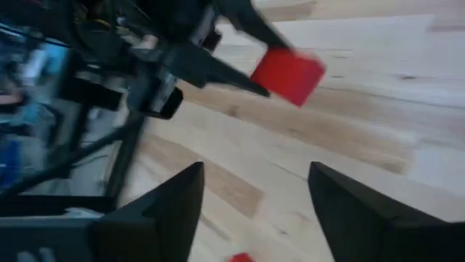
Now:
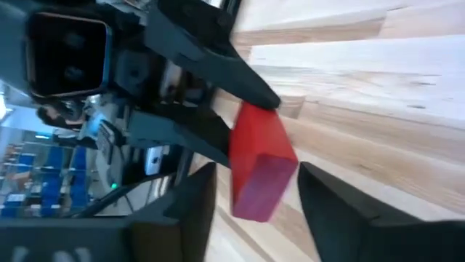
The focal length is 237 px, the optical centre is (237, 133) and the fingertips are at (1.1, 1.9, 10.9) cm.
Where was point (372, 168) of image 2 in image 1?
[300, 131]
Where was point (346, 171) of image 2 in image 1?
[278, 135]
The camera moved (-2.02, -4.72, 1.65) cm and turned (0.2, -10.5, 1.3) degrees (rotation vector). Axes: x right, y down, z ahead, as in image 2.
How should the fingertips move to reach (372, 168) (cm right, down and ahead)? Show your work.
Match in image 1: (300, 131)
Lens distortion: small
Without the rotation = (300, 131) rotated by (-0.2, 10.5, -1.3) degrees = (349, 130)
Shift in y = 130 - 168 = -38 px
Pixels from centre = 130 - 133 = -3 px
Depth = (focal length * move down - pixels from centre * move ahead) / shift = (237 * (-4.72) - (-3) * 1.65) / (-38) = (-1118.64 - (-4.95)) / (-38) = -1113.69 / (-38) = 29.3 cm
Right of the camera ≈ 16.9 cm
Down from the camera ≈ 4.4 cm
From the fingertips = (right, down, depth) - fingertips = (16.9, 4.4, 29.3) - (1.1, 1.9, 10.9) = (15.8, 2.5, 18.4) cm
Between the fingers? no
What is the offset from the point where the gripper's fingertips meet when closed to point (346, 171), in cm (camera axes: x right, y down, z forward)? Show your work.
Match in image 1: (278, 135)
Lens distortion: small
Without the rotation = (278, 135) rotated by (-0.2, 10.5, -1.3) degrees = (325, 134)
Shift in y = 134 - 171 = -37 px
Pixels from centre = 134 - 133 = 1 px
Depth = (focal length * move down - pixels from centre * move ahead) / shift = (237 * (-4.72) - 1 * 1.65) / (-37) = (-1118.64 - 1.65) / (-37) = -1120.29 / (-37) = 30.3 cm
Right of the camera = (x - centre x) * depth / focal length = (346 - 237) * 30.3 / 237 = 13.9 cm
Down from the camera = (y - centre y) * depth / focal length = (171 - 133) * 30.3 / 237 = 4.9 cm
From the fingertips = (right, down, depth) - fingertips = (13.9, 4.9, 30.3) - (1.1, 1.9, 10.9) = (12.8, 3.0, 19.4) cm
Between the fingers? no
